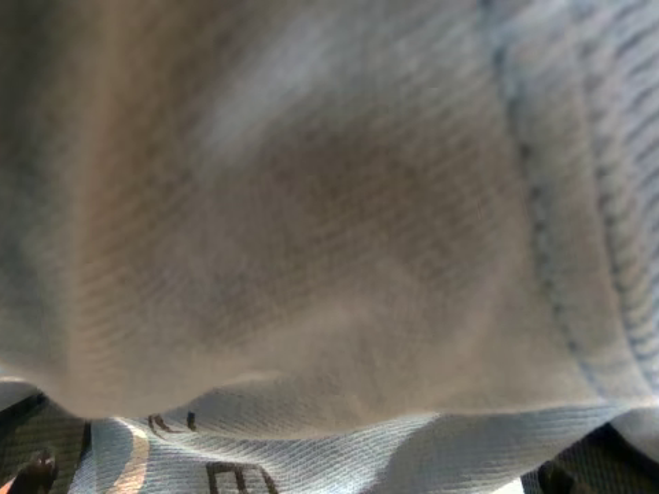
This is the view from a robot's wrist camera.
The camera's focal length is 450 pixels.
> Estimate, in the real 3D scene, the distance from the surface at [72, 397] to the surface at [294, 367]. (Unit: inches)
roughly 1.4 inches
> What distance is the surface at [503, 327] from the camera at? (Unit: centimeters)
roughly 6.2 centimeters
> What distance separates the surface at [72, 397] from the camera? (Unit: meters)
roughly 0.067 meters
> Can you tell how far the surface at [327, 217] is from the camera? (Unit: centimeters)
roughly 5.4 centimeters
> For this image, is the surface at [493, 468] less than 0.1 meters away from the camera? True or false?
true
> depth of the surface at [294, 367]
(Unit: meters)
roughly 0.068 meters
